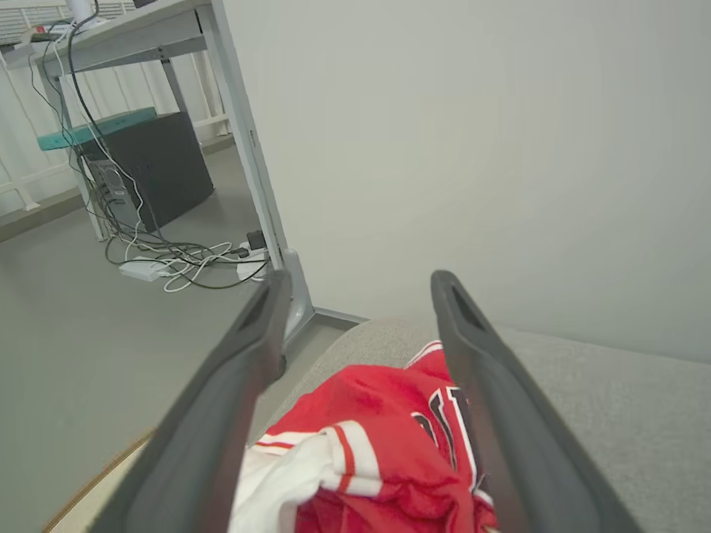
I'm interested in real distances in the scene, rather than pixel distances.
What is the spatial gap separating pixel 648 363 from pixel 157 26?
110.7 cm

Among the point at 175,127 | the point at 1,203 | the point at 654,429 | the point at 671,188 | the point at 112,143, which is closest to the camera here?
the point at 654,429

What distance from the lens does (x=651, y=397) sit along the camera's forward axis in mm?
264

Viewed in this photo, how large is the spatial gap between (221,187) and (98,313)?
3.233 ft

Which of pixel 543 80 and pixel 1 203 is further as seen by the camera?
pixel 1 203

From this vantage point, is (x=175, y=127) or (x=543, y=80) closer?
(x=543, y=80)

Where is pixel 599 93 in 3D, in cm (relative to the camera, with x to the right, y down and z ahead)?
(29.6, -21.0, 41.2)

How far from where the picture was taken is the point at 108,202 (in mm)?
1599

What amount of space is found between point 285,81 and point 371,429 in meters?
0.611

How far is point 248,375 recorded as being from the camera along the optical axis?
76 millimetres

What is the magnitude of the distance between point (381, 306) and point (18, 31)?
8.007ft

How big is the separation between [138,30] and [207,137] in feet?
7.552

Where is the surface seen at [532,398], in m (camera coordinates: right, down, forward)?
(0.032, 0.024, 0.065)

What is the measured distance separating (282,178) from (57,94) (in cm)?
110.7

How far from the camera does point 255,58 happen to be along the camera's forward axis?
2.026ft

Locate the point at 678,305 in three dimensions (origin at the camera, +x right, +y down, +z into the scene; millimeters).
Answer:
(467, 57, 491)

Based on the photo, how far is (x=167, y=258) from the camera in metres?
1.397

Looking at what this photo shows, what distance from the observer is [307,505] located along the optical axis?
14.1cm

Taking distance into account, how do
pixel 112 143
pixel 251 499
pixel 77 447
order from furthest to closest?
pixel 112 143 → pixel 77 447 → pixel 251 499

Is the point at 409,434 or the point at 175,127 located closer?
the point at 409,434

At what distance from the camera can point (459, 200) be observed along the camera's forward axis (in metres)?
0.575

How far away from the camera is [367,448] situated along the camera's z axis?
0.148 m

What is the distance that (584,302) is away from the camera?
56.1 centimetres
